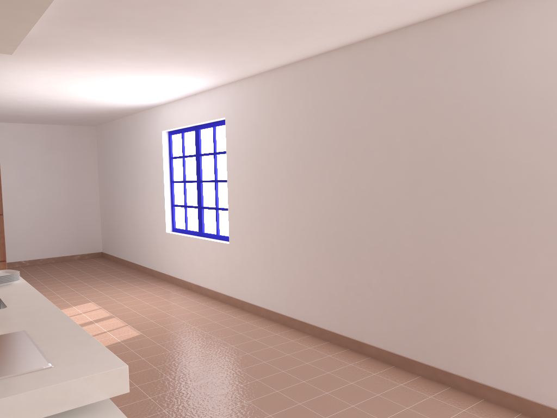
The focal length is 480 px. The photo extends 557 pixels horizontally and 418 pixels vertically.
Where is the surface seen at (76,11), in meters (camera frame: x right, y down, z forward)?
(-1.22, -1.20, 2.93)

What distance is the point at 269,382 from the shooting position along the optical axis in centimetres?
345

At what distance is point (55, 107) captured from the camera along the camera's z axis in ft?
22.0

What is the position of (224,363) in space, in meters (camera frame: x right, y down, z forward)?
(-0.42, 1.22, 3.82)

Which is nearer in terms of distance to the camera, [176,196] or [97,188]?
[176,196]

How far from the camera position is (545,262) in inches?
109

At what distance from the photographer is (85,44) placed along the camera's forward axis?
3.64 metres

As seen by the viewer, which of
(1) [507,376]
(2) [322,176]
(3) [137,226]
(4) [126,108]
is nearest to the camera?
(1) [507,376]

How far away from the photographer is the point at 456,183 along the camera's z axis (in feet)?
10.4

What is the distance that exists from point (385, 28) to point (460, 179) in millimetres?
1205

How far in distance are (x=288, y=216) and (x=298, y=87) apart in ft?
3.97

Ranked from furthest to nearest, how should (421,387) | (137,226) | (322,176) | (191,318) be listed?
(137,226), (191,318), (322,176), (421,387)

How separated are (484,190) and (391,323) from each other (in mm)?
1266

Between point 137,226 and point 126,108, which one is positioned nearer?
point 126,108

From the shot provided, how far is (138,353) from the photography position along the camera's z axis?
409cm

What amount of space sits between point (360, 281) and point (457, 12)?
208 cm

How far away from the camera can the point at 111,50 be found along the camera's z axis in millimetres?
3828

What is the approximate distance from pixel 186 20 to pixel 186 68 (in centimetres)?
139

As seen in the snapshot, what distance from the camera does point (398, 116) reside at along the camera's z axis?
11.5 feet

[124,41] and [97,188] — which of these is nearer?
[124,41]

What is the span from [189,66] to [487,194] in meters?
2.85

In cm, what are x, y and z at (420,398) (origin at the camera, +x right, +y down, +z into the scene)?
(92, 123, 314)

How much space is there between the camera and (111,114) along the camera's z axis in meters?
7.55
